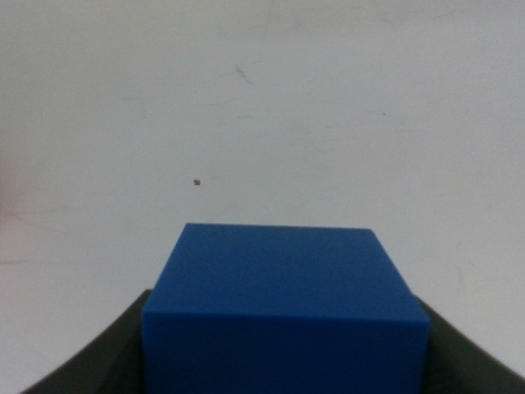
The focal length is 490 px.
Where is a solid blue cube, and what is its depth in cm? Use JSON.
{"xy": [283, 311], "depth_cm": 8.7}
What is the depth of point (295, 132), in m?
0.257
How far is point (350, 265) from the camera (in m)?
0.118
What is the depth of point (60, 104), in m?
0.257
